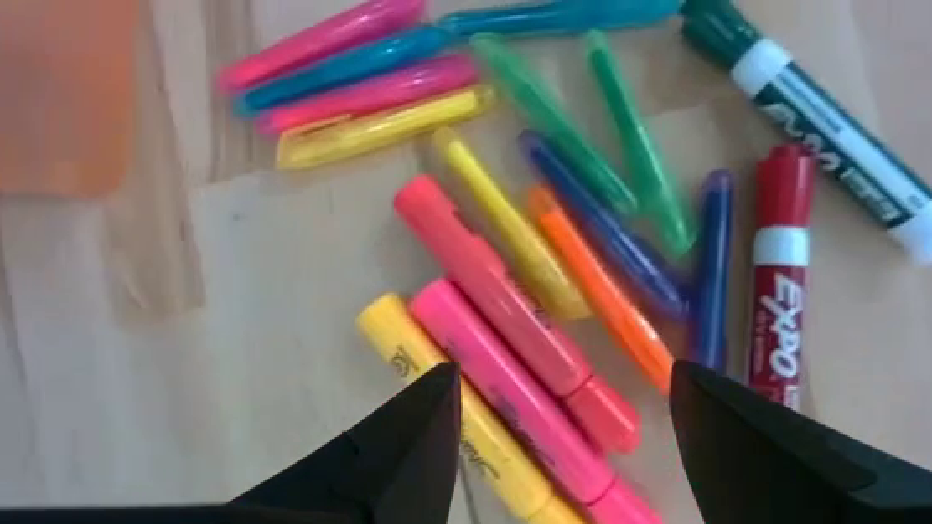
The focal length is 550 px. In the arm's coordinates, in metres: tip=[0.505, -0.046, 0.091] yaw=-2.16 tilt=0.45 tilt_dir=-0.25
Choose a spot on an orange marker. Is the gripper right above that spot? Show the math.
Orange marker: at (626, 323)
Going straight down, the gripper lands at: (590, 365)
Error right in the picture ≈ 0.013 m
Error up in the picture ≈ 0.015 m
Picture right, in the arm's axes = (cos(yaw), sin(yaw)) = (cos(-2.16), sin(-2.16)) = (-0.556, -0.831)
Picture up, in the arm's axes = (-sin(yaw), cos(yaw)) = (0.831, -0.556)
Move = error right × picture right + error up × picture up = 0.013 × (-0.556, -0.831) + 0.015 × (0.831, -0.556) = (0.005, -0.019) m
Target = tip + move = (0.505, -0.046) + (0.005, -0.019) = (0.510, -0.065) m
Length of the move = √(0.005² + (-0.019)²) = 0.01965 m
Lined up (within 0.02 m)? 0.01965 < 0.02, so yes
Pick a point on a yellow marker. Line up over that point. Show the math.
Yellow marker: at (540, 270)
Going straight down, the gripper lands at: (590, 365)
Error right in the picture ≈ -0.018 m
Error up in the picture ≈ 0.034 m
Picture right, in the arm's axes = (cos(yaw), sin(yaw)) = (cos(-2.16), sin(-2.16)) = (-0.556, -0.831)
Picture up, in the arm's axes = (-sin(yaw), cos(yaw)) = (0.831, -0.556)
Move = error right × picture right + error up × picture up = -0.018 × (-0.556, -0.831) + 0.034 × (0.831, -0.556) = (0.038, -0.004) m
Target = tip + move = (0.505, -0.046) + (0.038, -0.004) = (0.543, -0.050) m
Length of the move = √(0.038² + (-0.004)²) = 0.038 m
Already lined up (within 0.02 m)? 0.038 ≥ 0.02, so no
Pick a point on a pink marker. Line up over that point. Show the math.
Pink marker: at (626, 519)
Going straight down, the gripper lands at: (590, 365)
Error right in the picture ≈ 0.012 m
Error up in the picture ≈ -0.052 m
Picture right, in the arm's axes = (cos(yaw), sin(yaw)) = (cos(-2.16), sin(-2.16)) = (-0.556, -0.831)
Picture up, in the arm's axes = (-sin(yaw), cos(yaw)) = (0.831, -0.556)
Move = error right × picture right + error up × picture up = 0.012 × (-0.556, -0.831) + (-0.052) × (0.831, -0.556) = (-0.050, 0.019) m
Target = tip + move = (0.505, -0.046) + (-0.050, 0.019) = (0.455, -0.027) m
Length of the move = √((-0.050)² + 0.019²) = 0.053 m
Already lined up (within 0.02 m)? 0.053 ≥ 0.02, so no
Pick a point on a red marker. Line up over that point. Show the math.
Red marker: at (787, 169)
Going straight down, the gripper lands at: (590, 365)
Error right in the picture ≈ 0.066 m
Error up in the picture ≈ 0.066 m
Picture right, in the arm's axes = (cos(yaw), sin(yaw)) = (cos(-2.16), sin(-2.16)) = (-0.556, -0.831)
Picture up, in the arm's axes = (-sin(yaw), cos(yaw)) = (0.831, -0.556)
Move = error right × picture right + error up × picture up = 0.066 × (-0.556, -0.831) + 0.066 × (0.831, -0.556) = (0.018, -0.092) m
Target = tip + move = (0.505, -0.046) + (0.018, -0.092) = (0.523, -0.138) m
Length of the move = √(0.018² + (-0.092)²) = 0.094 m
Already lined up (within 0.02 m)? 0.094 ≥ 0.02, so no
